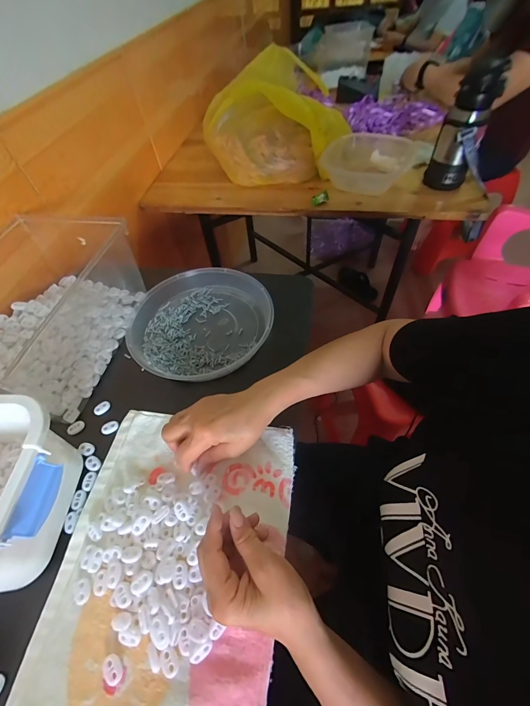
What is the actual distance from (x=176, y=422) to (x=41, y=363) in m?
0.263

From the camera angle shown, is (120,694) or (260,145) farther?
(260,145)

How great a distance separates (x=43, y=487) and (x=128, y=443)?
109 millimetres

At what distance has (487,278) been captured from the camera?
1.211m

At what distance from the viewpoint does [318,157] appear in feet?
2.579

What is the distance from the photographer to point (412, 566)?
10.97 inches

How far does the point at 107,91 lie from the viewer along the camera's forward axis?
0.726 m

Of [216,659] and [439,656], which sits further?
[216,659]

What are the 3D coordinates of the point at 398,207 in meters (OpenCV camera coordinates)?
(0.319, -0.347, 0.731)

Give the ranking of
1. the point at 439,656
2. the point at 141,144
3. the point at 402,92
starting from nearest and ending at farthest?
1. the point at 439,656
2. the point at 141,144
3. the point at 402,92

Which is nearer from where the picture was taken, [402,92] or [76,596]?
[76,596]

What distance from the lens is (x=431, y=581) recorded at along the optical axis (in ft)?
0.837

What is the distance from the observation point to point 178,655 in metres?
0.287

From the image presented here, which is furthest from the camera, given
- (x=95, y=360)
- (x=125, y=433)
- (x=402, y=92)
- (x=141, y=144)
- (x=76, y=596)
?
(x=402, y=92)

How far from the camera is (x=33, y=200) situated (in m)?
0.552

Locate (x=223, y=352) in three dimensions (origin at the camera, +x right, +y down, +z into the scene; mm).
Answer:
(-66, 0, 493)

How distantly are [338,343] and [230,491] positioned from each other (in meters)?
0.235

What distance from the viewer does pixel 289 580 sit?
267mm

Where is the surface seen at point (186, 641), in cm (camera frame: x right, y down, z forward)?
(-7.4, 27.2, 28.8)

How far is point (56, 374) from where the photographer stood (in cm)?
46.7

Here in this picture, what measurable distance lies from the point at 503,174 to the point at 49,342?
1756 mm

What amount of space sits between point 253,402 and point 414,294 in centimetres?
169.4

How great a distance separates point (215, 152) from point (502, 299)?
3.886 feet
